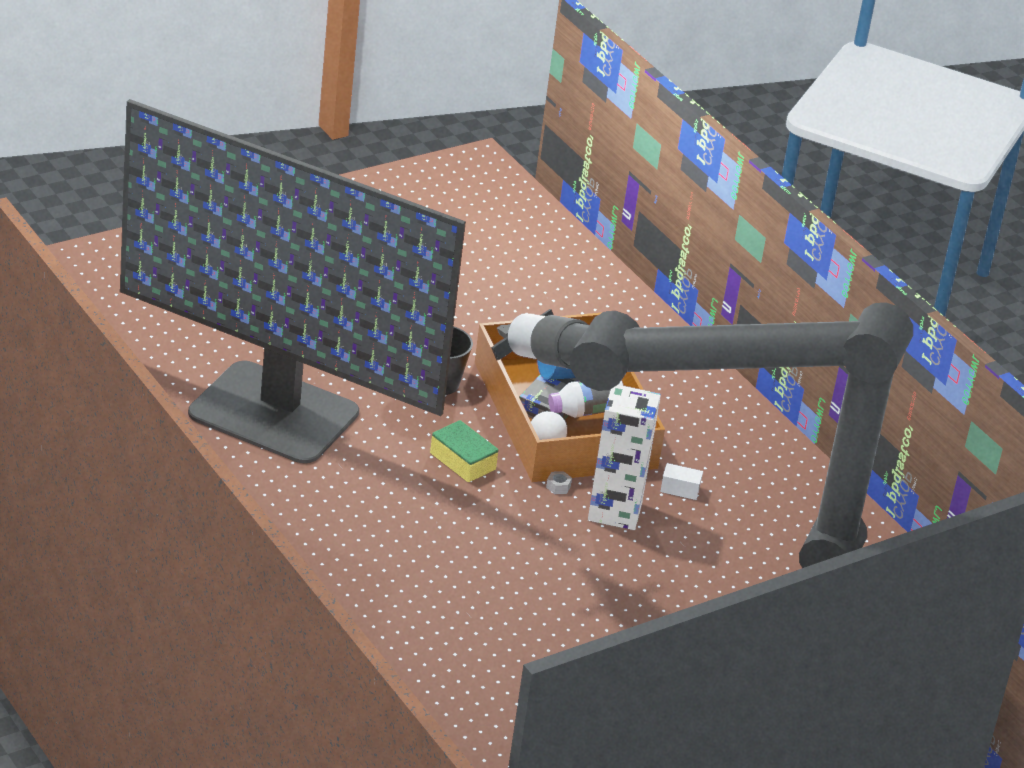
How much distance separates the camera from the monitor near (287, 278) (feet)?
Answer:
about 14.2 feet
How much distance separates the camera from the block near (681, 481) (feet)?
Answer:
about 14.4 feet
How much distance separates the camera from the surface at (273, 160) (feet)?
Answer:
about 13.8 feet
How much distance separates the camera from the sponge near (464, 451) (feet)?
Answer:
about 14.4 feet
How much distance separates the camera from the box near (623, 457) (feet)?
Answer:
about 14.0 feet
How much distance separates the camera from the surface at (114, 218) (feet)?
Answer:
about 21.2 feet
